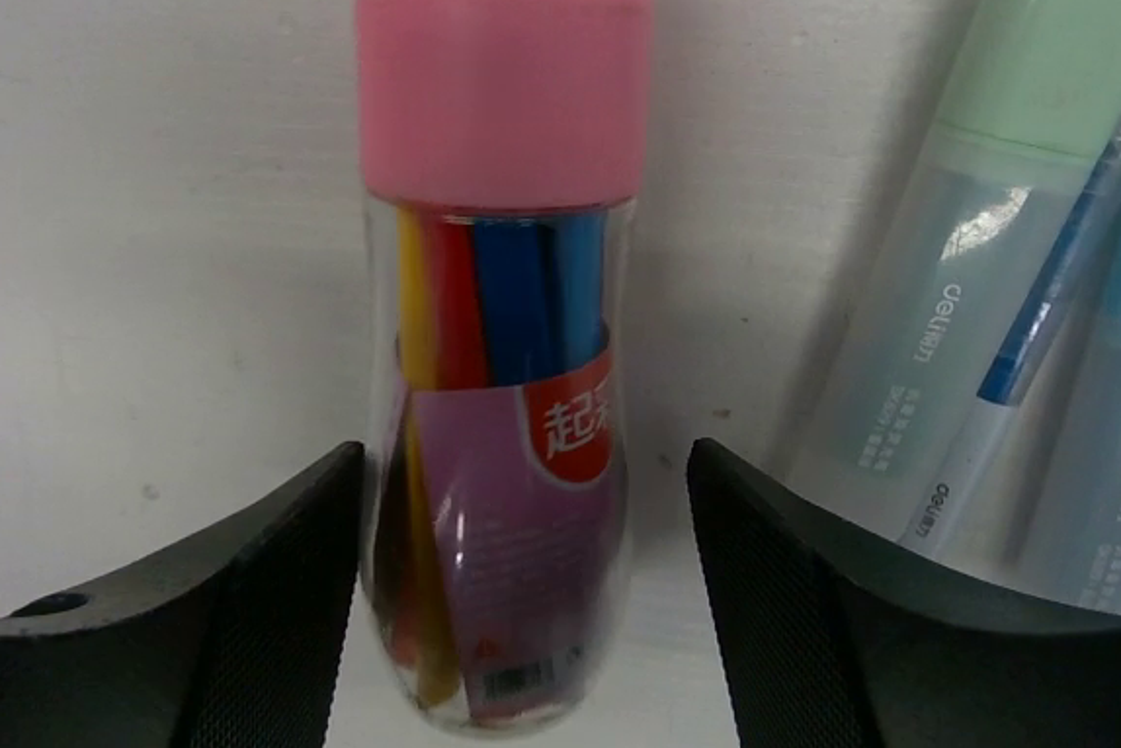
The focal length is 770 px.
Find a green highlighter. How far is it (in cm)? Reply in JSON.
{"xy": [1053, 57], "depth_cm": 10.6}
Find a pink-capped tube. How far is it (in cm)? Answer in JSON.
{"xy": [502, 79], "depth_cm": 9.9}
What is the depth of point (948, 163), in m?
0.116
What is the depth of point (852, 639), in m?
0.075
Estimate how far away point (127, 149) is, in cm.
14.9
